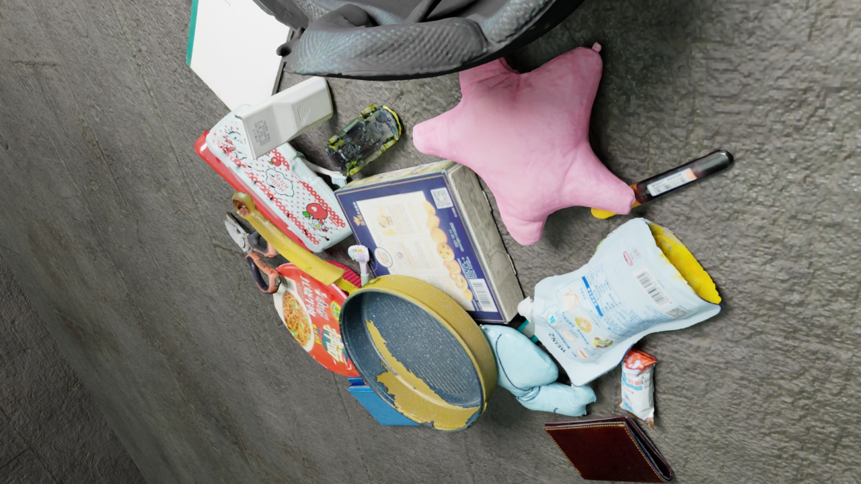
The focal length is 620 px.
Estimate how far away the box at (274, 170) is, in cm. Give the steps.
Edge pixels: (218, 123), (343, 240)
Actual size ≈ 21.3 cm
Size in the image = √((343 - 218)² + (240 - 123)²) = 171 px
Distance from the camera = focal length · actual size / size in the image = 620 · 21.3 / 171 = 77.2 cm
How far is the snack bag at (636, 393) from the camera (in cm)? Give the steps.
Edge pixels: (634, 348), (654, 428)
Actual size ≈ 8.2 cm
Size in the image = √((654 - 634)² + (428 - 348)²) = 82 px
Distance from the camera = focal length · actual size / size in the image = 620 · 8.2 / 82 = 62.0 cm
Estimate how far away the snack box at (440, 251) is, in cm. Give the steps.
Edge pixels: (427, 163), (491, 323)
Actual size ≈ 19.3 cm
Size in the image = √((491 - 427)² + (323 - 163)²) = 172 px
Distance from the camera = focal length · actual size / size in the image = 620 · 19.3 / 172 = 69.6 cm
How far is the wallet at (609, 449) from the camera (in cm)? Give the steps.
Edge pixels: (544, 424), (673, 478)
Actual size ≈ 15.9 cm
Size in the image = √((673 - 544)² + (478 - 424)²) = 140 px
Distance from the camera = focal length · actual size / size in the image = 620 · 15.9 / 140 = 70.4 cm
